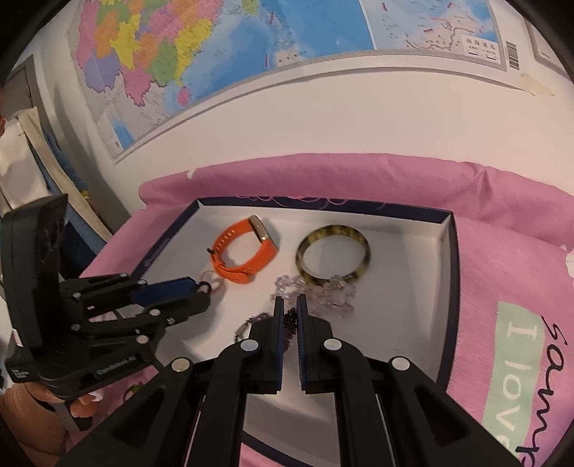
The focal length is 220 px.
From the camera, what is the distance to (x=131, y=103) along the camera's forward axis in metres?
0.299

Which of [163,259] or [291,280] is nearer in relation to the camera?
[291,280]

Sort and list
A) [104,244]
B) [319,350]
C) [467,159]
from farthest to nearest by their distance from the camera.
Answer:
[104,244]
[467,159]
[319,350]

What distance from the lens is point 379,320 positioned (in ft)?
0.432

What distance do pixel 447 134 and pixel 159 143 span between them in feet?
1.581

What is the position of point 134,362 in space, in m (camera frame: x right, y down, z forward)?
(-0.080, 0.059, 0.082)

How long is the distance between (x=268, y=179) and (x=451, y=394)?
29.1 cm

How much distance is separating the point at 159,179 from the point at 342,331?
50.3 centimetres

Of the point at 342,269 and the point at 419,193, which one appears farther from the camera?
the point at 419,193

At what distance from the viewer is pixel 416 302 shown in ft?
0.425

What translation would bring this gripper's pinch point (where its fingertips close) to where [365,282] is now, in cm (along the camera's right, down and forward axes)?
(5.5, -1.2, 2.4)

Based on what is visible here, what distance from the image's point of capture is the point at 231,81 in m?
0.211

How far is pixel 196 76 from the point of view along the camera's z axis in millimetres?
218

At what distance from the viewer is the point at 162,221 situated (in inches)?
13.30

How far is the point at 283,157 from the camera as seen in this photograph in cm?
26.2

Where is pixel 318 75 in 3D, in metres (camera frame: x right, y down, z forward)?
(0.031, -0.177, 0.172)

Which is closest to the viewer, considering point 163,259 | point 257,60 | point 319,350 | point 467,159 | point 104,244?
point 319,350

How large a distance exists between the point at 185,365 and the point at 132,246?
1.193 ft

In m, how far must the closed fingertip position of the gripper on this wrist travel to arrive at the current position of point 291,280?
0.045

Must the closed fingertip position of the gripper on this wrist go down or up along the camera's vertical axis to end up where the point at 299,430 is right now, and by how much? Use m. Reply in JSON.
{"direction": "down", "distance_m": 0.072}

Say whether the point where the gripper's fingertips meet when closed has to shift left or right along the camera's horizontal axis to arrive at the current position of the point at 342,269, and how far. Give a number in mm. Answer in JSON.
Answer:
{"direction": "right", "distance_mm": 41}

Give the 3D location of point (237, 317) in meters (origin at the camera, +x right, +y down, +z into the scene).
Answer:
(-0.041, 0.056, 0.168)

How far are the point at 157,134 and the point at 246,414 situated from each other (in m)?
0.468

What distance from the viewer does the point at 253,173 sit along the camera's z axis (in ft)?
0.941

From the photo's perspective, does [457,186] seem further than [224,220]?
No

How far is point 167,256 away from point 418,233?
0.273 meters

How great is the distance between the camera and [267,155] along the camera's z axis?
0.280 metres
